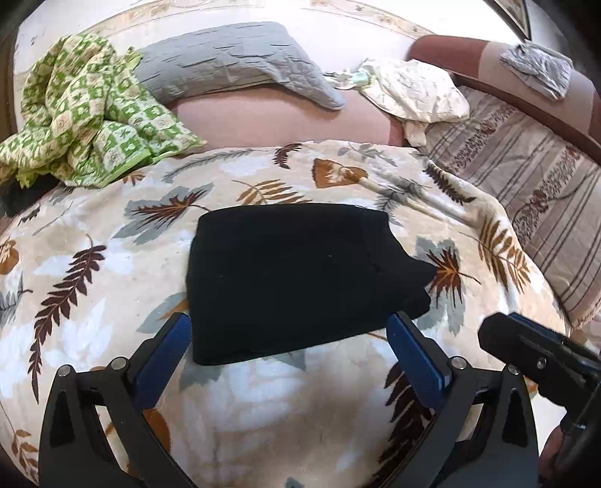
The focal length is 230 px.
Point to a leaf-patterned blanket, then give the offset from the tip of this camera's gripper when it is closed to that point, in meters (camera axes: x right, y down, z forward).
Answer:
[94, 300], offset (-0.201, 0.023, 0.042)

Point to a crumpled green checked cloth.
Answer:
[86,109]

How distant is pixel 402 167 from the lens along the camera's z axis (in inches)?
19.13

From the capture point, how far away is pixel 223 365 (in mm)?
151

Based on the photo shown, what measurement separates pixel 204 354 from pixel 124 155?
437 mm

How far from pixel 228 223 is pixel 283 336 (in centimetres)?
11.8

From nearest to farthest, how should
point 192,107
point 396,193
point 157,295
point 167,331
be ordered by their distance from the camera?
point 167,331 → point 157,295 → point 396,193 → point 192,107

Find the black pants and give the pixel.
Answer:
[297,278]

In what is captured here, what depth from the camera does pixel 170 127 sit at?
41.9 centimetres

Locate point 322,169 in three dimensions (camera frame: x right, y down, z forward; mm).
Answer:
(65, -147, 425)

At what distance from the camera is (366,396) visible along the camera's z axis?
13.6 cm

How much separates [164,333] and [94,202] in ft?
1.125

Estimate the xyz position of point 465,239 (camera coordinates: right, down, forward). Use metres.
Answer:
(0.282, -0.009, 0.288)

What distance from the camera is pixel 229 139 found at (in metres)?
0.535

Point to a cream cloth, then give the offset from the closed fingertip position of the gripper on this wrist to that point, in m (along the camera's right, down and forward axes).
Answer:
(413,90), offset (0.385, -0.509, 0.382)

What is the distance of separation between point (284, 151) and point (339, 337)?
0.428 m

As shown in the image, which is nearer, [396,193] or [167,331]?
[167,331]

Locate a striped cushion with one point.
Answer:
(526, 180)

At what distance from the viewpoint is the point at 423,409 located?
0.125 metres

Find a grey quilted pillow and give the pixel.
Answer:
(233, 60)

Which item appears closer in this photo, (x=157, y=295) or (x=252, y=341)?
(x=252, y=341)

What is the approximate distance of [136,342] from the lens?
15.1 centimetres

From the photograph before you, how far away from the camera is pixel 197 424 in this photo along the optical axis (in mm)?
113
